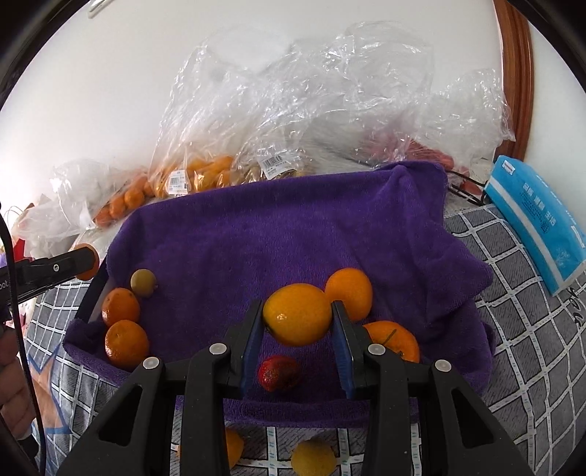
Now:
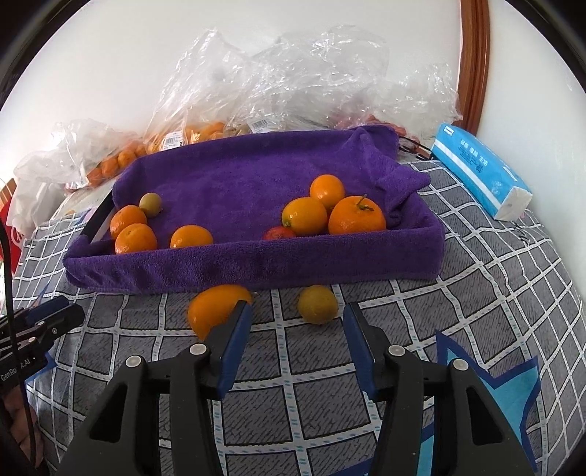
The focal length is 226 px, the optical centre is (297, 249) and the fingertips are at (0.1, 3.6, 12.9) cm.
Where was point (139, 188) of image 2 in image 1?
[138, 248]
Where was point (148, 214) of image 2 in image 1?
[141, 296]
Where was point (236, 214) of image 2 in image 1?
[235, 312]
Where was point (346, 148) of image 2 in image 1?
[381, 199]
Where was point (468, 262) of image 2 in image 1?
[512, 388]
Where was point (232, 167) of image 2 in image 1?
[239, 227]
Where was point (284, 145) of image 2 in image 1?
[302, 194]
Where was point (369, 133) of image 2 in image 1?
[410, 172]
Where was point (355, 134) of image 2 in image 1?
[394, 177]
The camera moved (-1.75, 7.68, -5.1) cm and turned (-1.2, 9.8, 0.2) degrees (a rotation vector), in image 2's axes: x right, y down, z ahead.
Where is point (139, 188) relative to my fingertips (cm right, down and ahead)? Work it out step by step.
In image 1: (138, 248)
Lens distortion: large, but it has little effect on this depth
Corrected for the turn = (138, 248) rotated by (1.2, -9.8, -0.2) degrees = (71, 243)
Disparity in x = 71 - 139 = -68 px
Pixels from centre = 71 - 297 = -226 px
Depth = (focal length × move right - pixels from centre × move ahead) / disparity = (226 × (-1.75) - (-226) × (-5.1)) / (-68) = (-395.5 - 1152.6) / (-68) = -1548.1 / (-68) = 22.8 cm
Right of the camera ≈ -20.0 cm
Down from the camera ≈ -7.7 cm
From the fingertips = (right, down, depth) - fingertips = (-20.0, -7.7, 22.8) - (0.1, 3.6, 12.9) = (-20.1, -11.3, 9.9) cm
Between the fingers? no
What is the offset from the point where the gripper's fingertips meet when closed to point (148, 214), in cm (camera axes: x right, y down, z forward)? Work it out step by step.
In image 1: (141, 296)
Lens distortion: too large to triangulate
Depth by eye ≈ 19.5 cm
Right of the camera ≈ -15.4 cm
Down from the camera ≈ -3.7 cm
From the fingertips = (right, down, depth) - fingertips = (-15.4, -3.7, 19.5) - (0.1, 3.6, 12.9) = (-15.5, -7.3, 6.6) cm
Between the fingers? no
